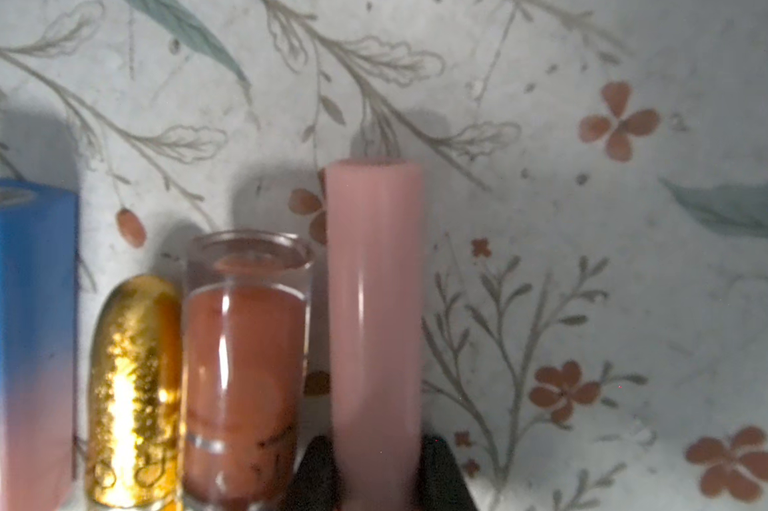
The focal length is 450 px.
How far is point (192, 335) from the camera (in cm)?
7.6
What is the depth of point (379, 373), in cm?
7.5
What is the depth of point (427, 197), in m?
0.085
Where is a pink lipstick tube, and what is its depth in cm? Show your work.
Pixel: (387, 465)
Opposite edges: (331, 388), (420, 387)
Size in the image = √((420 - 331)² + (388 - 387)²) = 89 px
True size ≈ 1.6 cm
Depth = focal length × true size / size in the image = 450 × 1.6 / 89 = 8.1 cm
